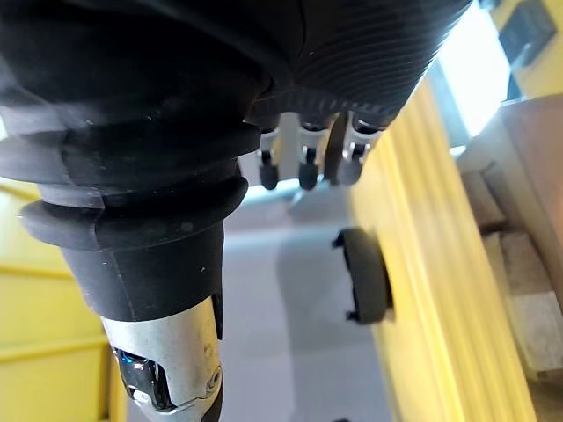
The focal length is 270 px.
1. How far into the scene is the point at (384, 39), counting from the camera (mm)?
roughly 68 millimeters
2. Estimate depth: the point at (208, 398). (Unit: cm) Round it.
roughly 9 centimeters
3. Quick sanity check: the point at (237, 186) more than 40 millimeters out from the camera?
yes
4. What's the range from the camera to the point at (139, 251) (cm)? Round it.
roughly 6 centimeters
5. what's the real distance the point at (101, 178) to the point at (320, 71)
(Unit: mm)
roughly 64 millimeters
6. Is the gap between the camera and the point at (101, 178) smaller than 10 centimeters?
yes
